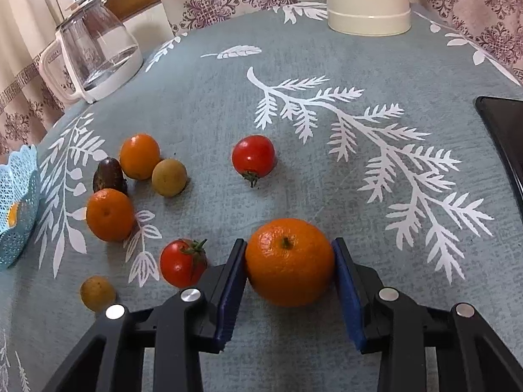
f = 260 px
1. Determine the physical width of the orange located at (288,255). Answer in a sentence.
Side to side, the width of the orange located at (288,255) is about 3.6 centimetres.
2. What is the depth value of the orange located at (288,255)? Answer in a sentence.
The estimated depth of the orange located at (288,255) from the camera is 9.8 centimetres.
